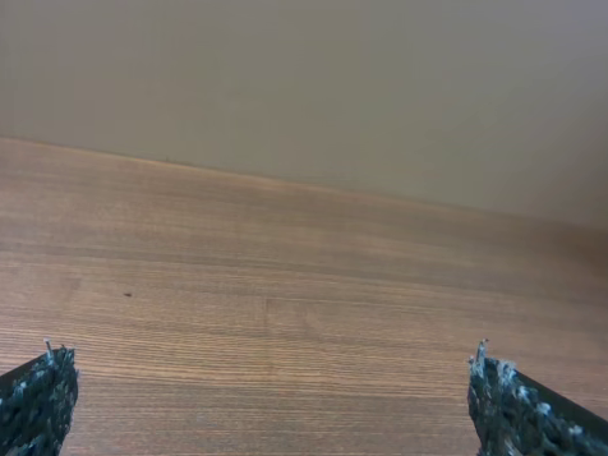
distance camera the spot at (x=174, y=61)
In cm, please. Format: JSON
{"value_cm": 52.6}
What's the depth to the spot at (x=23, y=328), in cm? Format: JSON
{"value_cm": 28.6}
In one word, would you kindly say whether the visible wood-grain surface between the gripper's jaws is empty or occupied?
Empty
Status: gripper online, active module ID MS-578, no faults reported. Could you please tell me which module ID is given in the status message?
The active module ID is MS-578.
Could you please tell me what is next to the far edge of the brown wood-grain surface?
A plain, pale greyish wall is next to its far edge.
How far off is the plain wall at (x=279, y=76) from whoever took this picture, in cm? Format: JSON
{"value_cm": 55.7}
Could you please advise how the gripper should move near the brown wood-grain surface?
It should move slowly and avoid pressing or dragging its jaws across the surface, so as not to scratch it.
